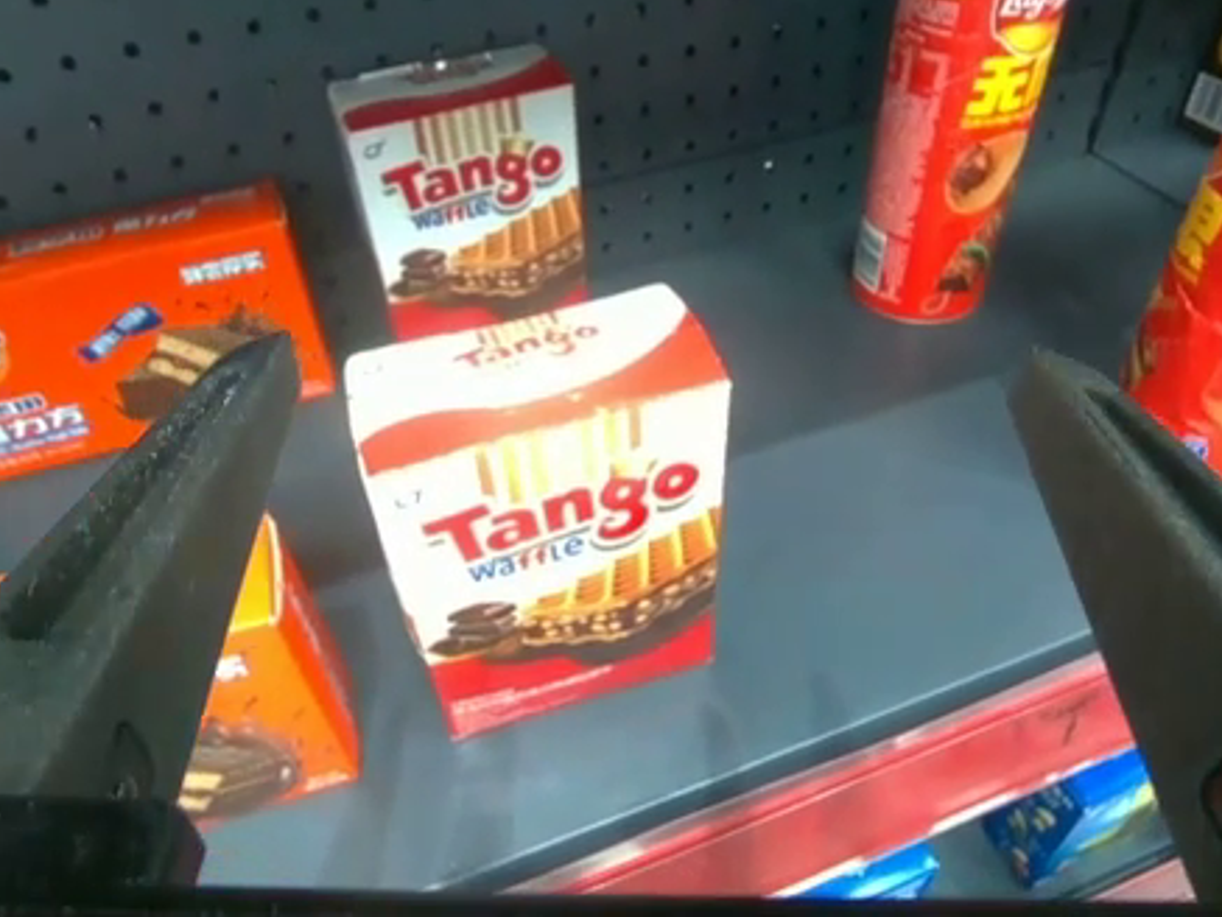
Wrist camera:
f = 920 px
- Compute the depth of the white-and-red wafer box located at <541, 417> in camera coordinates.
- roughly 23.4cm
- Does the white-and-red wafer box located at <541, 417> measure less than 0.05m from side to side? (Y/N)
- N
